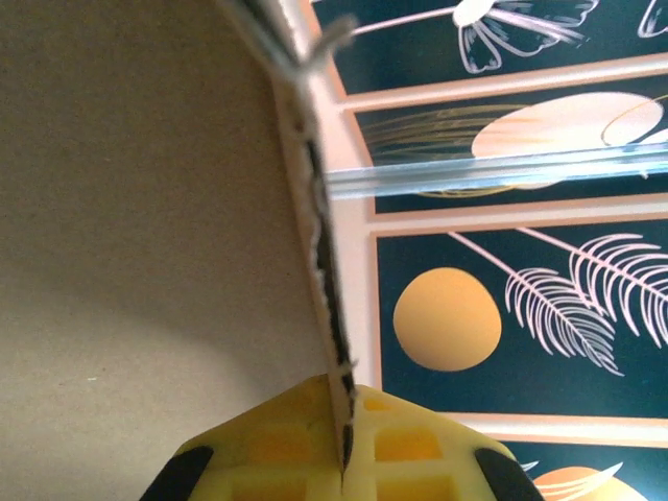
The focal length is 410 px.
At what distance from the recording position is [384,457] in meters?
0.07

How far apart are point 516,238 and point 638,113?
9.65 inches

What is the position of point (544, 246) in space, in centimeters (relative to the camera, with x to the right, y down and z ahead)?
(35.9, -1.0, 69.4)

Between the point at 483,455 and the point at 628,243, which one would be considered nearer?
the point at 483,455

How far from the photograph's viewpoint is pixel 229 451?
0.208ft

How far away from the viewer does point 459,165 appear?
71.2cm

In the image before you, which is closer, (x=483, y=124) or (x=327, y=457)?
(x=327, y=457)

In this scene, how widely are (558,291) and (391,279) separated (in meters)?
0.28

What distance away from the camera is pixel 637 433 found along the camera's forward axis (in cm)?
62.3

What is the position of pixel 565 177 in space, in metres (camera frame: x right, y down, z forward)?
(0.396, -0.127, 0.696)

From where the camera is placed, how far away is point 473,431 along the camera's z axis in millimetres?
69

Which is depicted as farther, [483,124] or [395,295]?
[395,295]

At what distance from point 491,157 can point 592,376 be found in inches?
15.33

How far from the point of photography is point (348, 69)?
44.0cm

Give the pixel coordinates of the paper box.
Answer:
(136,209)

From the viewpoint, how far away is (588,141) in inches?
25.28

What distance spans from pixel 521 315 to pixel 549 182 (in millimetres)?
234

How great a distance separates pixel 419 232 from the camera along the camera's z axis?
744mm
